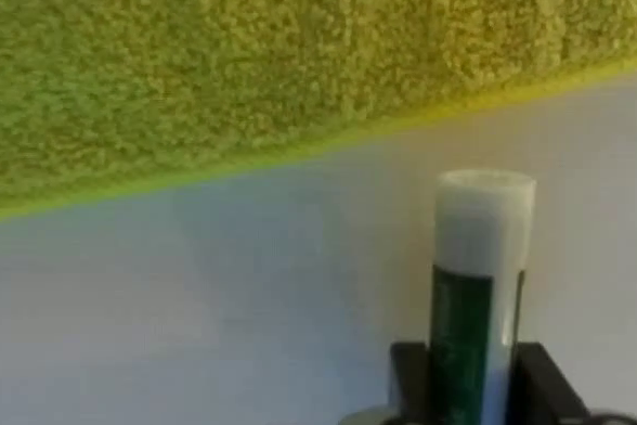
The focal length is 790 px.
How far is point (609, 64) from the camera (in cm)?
17.4
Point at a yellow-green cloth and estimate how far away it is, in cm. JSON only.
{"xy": [7, 52], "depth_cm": 15.8}
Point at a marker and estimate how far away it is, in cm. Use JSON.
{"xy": [483, 213], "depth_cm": 14.3}
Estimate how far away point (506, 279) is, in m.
0.15
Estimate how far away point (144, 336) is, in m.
0.18
